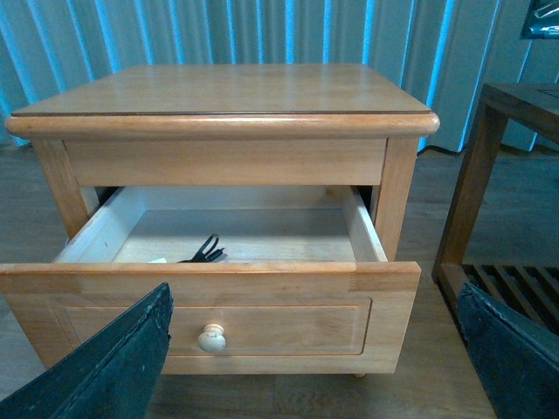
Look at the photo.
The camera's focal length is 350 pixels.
- Distance between end-effector fingertips and the drawer at (210, 322)?
- Around 25.1 cm
